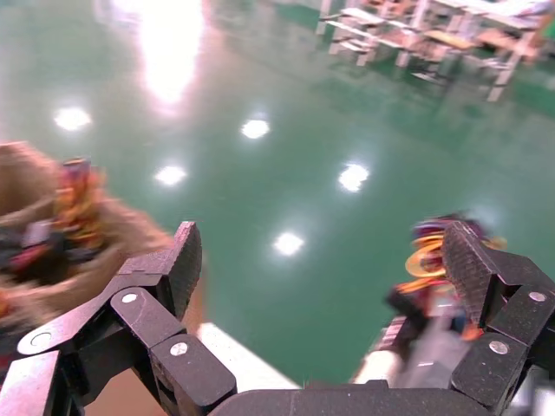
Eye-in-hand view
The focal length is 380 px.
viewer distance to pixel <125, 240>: 36.1 cm
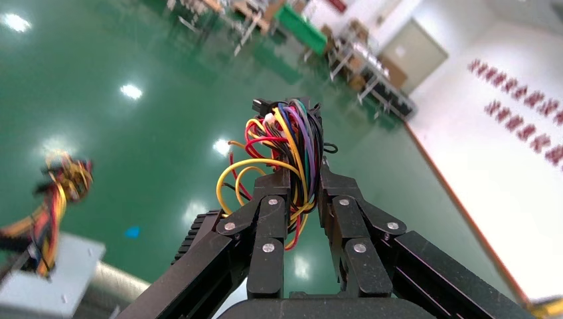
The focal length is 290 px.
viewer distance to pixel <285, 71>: 501.9 cm
